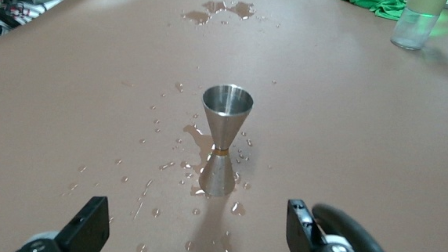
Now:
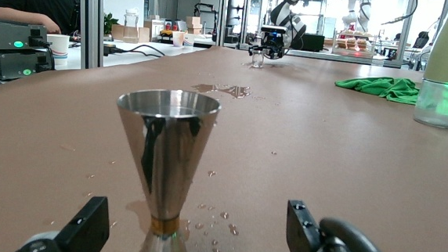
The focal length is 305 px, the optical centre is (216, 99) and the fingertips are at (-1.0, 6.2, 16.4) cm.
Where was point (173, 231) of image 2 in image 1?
[226, 154]
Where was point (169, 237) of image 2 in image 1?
[223, 156]
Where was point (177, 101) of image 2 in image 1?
[231, 99]
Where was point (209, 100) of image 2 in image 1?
[247, 97]
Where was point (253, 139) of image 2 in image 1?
[257, 69]
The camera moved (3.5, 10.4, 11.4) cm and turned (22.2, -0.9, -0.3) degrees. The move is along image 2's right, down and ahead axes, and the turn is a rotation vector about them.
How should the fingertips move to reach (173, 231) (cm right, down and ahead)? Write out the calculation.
Match in image 1: (226, 154)
Lens distortion: small
Corrected for the turn = (226, 154) rotated by (-22.2, 0.9, 0.3) degrees = (232, 293)
Disparity in y = 293 - 231 = 62 px
Pixels from centre = 293 - 99 = 194 px
Depth = (focal length * move down - pixels from centre * move ahead) / disparity = (305 * 10.4 - 194 * 11.4) / 62 = (3172 - 2211.6) / 62 = 960.4 / 62 = 15.5 cm
Right of the camera = (x - centre x) * depth / focal length = (173 - 216) * 15.5 / 305 = -2.2 cm
Down from the camera = (y - centre y) * depth / focal length = (231 - 99) * 15.5 / 305 = 6.7 cm
Offset = (right, down, depth) - fingertips = (-2.2, 6.7, 15.5) - (-1.0, 6.2, 16.4) = (-1.2, 0.5, -0.9) cm
Would the fingertips close on that exact spot? yes
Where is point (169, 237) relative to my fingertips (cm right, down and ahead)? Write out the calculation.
Match in image 1: (223, 156)
Lens distortion: small
Corrected for the turn = (223, 156) rotated by (-22.2, 0.9, 0.3) degrees = (229, 296)
Disparity in x = 229 - 169 = 60 px
Pixels from centre = 229 - 216 = 13 px
Depth = (focal length * move right - pixels from centre * move ahead) / disparity = (305 * 3.5 - 13 * 11.4) / 60 = (1067.5 - 148.2) / 60 = 919.3 / 60 = 15.3 cm
Right of the camera = (x - centre x) * depth / focal length = (169 - 216) * 15.3 / 305 = -2.4 cm
Down from the camera = (y - centre y) * depth / focal length = (237 - 99) * 15.3 / 305 = 6.9 cm
Offset = (right, down, depth) - fingertips = (-2.4, 6.9, 15.3) - (-1.0, 6.2, 16.4) = (-1.4, 0.7, -1.1) cm
Would the fingertips close on that exact spot? yes
